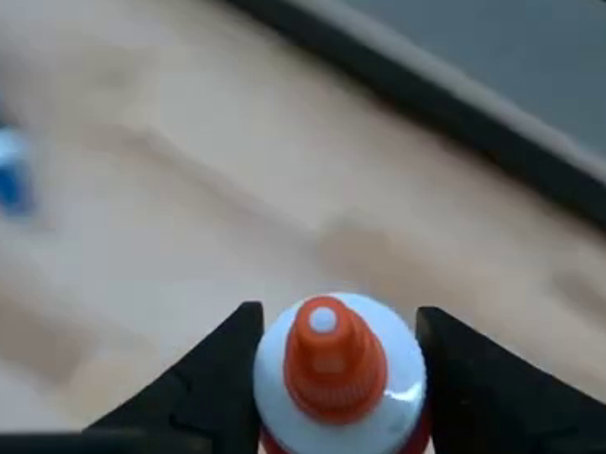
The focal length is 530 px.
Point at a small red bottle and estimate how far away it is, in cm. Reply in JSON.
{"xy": [337, 369], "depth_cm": 7.4}
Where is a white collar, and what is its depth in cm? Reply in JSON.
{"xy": [402, 402], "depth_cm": 8.2}
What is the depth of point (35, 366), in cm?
23.7
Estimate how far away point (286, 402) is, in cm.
8.1
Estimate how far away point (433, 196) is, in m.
0.29
